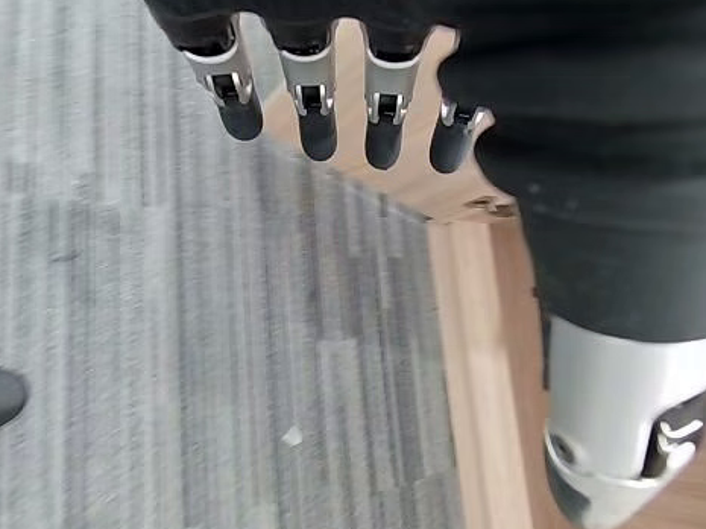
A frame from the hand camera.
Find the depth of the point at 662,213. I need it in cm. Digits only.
6.0
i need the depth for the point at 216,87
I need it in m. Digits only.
0.141
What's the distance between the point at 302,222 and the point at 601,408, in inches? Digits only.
28.2
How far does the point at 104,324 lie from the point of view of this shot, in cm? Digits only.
58.8
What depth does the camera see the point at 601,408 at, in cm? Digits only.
8.2
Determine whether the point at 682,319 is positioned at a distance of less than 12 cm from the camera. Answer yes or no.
yes
